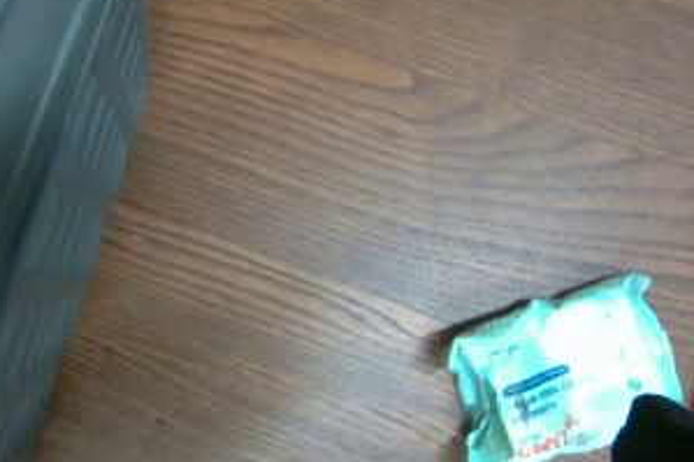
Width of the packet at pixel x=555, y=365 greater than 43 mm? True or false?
True
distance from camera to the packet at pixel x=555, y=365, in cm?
36.6 cm
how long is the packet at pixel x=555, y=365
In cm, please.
10.6 cm
